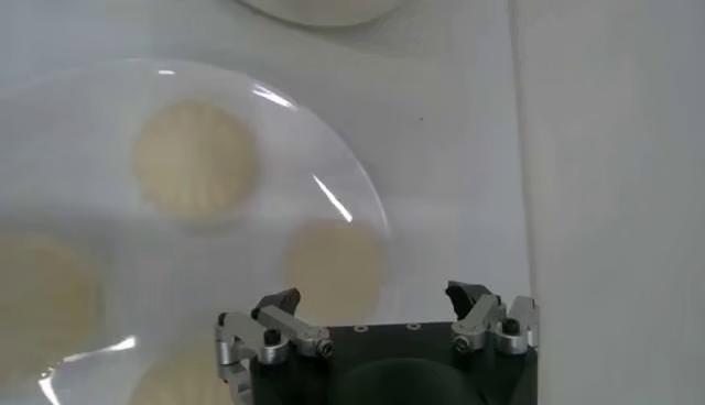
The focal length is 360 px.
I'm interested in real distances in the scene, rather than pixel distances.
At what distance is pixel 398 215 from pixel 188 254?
0.194 metres

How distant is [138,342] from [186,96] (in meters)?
0.177

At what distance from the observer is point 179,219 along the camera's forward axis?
265mm

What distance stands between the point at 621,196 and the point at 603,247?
0.280ft

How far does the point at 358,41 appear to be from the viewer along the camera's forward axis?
372 millimetres

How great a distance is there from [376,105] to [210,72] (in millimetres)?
164

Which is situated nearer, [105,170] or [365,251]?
[105,170]

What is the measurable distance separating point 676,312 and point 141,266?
64.8 centimetres

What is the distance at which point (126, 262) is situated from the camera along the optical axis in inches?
9.69

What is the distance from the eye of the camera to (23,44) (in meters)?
0.237

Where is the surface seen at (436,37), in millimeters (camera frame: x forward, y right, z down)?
(426, 96, -202)

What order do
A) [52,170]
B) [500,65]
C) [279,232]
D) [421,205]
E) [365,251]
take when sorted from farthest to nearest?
[500,65]
[421,205]
[365,251]
[279,232]
[52,170]

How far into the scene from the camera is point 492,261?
41.8cm

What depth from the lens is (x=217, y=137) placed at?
0.909ft

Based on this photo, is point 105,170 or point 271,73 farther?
point 271,73

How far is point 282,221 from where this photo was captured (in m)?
0.301

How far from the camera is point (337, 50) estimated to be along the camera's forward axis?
1.176ft

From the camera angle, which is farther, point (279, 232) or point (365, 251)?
point (365, 251)

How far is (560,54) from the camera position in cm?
49.9

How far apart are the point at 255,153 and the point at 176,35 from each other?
0.368ft

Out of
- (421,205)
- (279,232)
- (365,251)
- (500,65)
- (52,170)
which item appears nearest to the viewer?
(52,170)

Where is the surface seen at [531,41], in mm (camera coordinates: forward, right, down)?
(491, 240, -229)

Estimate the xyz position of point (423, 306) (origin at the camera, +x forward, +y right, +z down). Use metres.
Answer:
(0.364, 0.068, 0.098)
